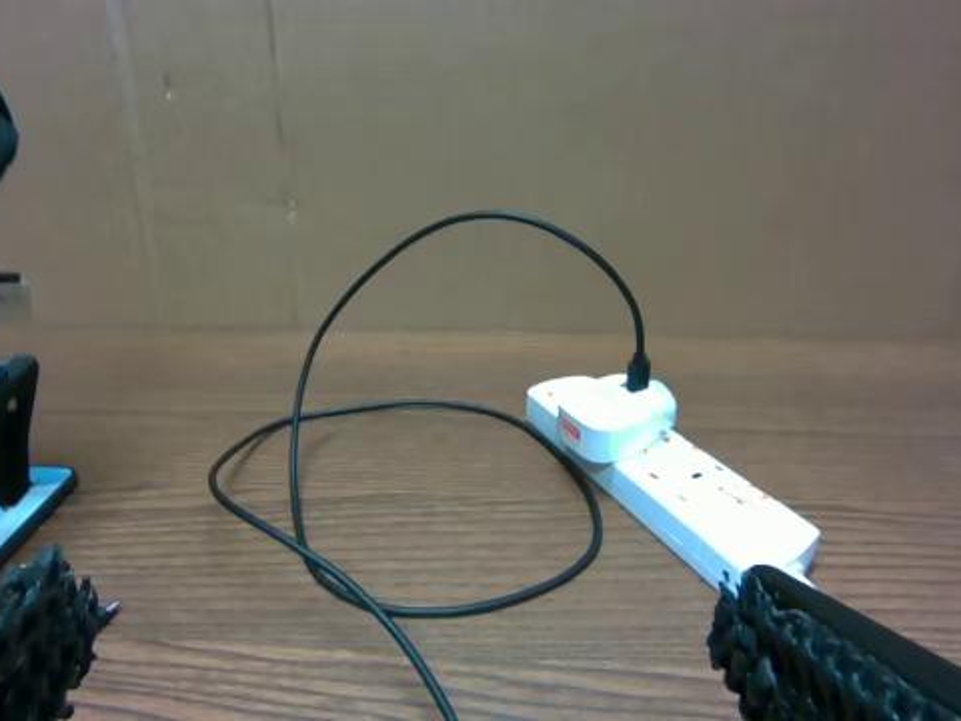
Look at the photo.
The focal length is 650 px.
Lateral offset direction of the white elongated power strip at pixel x=697, y=501 relative to the TCP: left or right?
Right.
What is the depth gap between the gripper fingertips and the white elongated power strip at pixel x=697, y=501, along the approach direction only? Use centimeters.
21.8 centimeters.
